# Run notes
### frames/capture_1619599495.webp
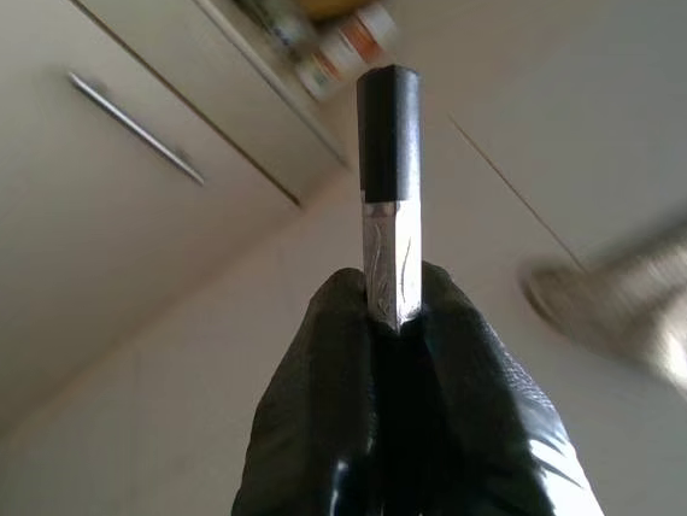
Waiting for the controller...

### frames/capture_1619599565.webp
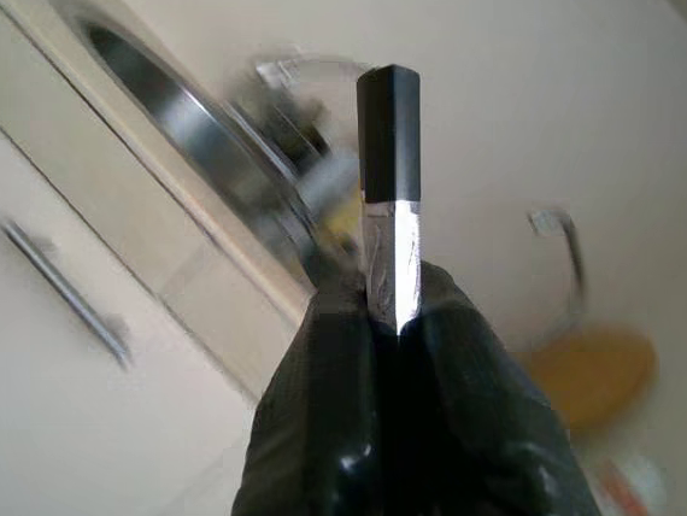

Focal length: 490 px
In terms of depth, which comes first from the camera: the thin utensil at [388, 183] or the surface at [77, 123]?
The thin utensil at [388, 183]
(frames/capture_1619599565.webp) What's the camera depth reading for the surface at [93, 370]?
43.1 cm
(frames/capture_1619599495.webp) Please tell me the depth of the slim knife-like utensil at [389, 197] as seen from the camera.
7.1 cm
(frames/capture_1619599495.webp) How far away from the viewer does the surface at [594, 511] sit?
5.6 cm
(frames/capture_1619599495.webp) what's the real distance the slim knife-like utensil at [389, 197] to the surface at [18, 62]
48.5 cm
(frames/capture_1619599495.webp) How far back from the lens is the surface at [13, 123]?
45.6 cm
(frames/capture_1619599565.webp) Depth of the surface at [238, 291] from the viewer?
40.8 cm
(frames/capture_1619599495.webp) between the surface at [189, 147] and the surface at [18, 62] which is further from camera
The surface at [189, 147]
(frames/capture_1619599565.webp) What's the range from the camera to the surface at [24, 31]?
39.3 cm
